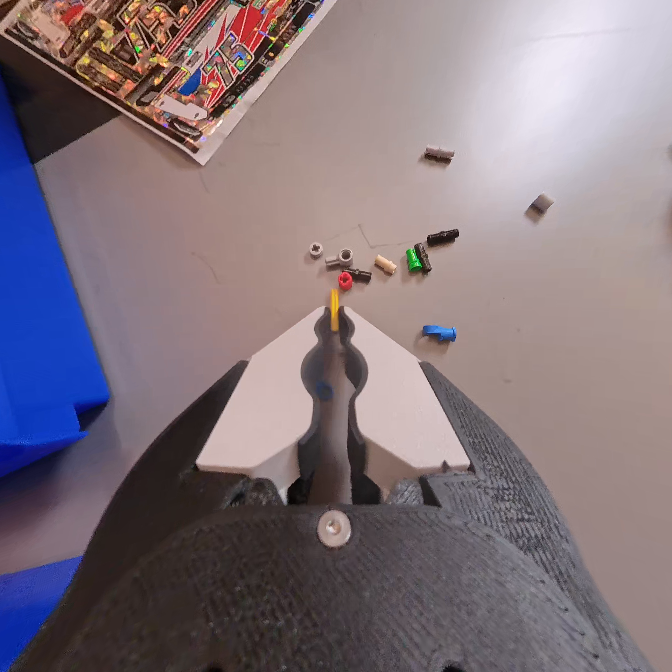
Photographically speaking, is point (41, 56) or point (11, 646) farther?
point (41, 56)

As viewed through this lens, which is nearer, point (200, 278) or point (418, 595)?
point (418, 595)

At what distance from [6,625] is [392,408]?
0.150 metres

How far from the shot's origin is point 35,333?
0.131 meters

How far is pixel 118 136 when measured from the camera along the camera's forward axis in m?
0.184

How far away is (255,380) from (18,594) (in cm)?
15.1

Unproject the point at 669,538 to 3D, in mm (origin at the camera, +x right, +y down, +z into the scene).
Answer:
(151, 92, 128)

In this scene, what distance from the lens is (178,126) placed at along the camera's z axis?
0.576 feet

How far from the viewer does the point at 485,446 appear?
6.9 centimetres

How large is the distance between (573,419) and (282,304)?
0.159 metres

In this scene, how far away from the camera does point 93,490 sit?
6.07 inches

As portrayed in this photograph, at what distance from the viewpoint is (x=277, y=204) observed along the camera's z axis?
0.168 m

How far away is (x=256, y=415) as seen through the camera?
0.250 ft

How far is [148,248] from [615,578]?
29.4 cm

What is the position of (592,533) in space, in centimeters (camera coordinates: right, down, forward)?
(11.9, 9.2, 13.1)

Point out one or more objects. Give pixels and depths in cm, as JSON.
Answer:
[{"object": "green pin", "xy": [412, 258], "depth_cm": 15.1}, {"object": "red bush", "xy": [345, 280], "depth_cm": 15.7}, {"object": "tan pin", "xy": [385, 263], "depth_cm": 15.2}, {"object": "blue pin", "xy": [440, 333], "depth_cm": 14.3}, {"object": "shiny sticker sheet", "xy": [145, 70], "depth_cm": 18.8}]

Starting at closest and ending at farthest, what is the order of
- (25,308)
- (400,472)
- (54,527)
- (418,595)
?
(418,595) < (400,472) < (25,308) < (54,527)

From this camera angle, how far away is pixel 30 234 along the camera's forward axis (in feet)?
0.509
